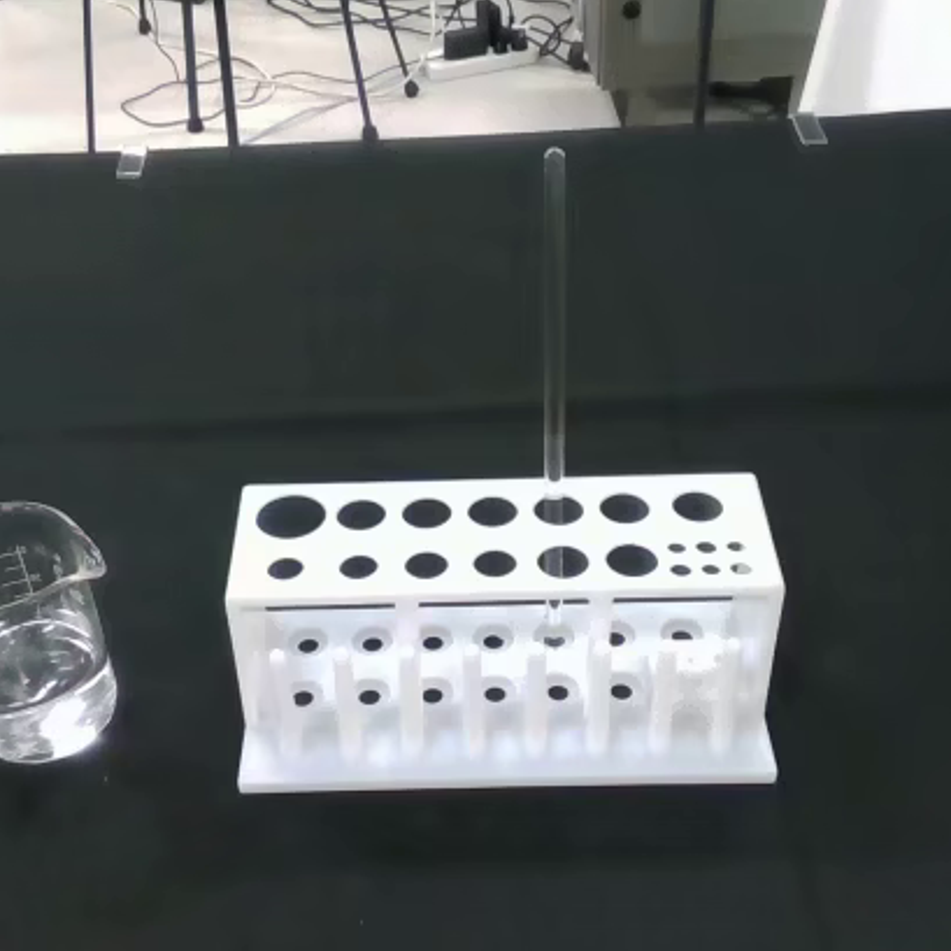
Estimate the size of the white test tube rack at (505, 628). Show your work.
Physical size ≈ 22.6 cm
Edges: (234, 638), (775, 628)
Apparent size = √((775 - 234)² + (638 - 628)²) = 541 px
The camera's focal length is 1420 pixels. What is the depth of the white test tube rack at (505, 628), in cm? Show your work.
Depth = focal length · physical size / apparent size = 1420 · 22.6 / 541 = 59.3 cm
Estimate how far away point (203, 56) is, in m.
2.925
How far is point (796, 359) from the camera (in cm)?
84.0
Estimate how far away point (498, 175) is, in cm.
102.1
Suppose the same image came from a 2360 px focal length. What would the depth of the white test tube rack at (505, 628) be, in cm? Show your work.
Depth = focal length · physical size / apparent size = 2360 · 22.6 / 541 = 98.6 cm
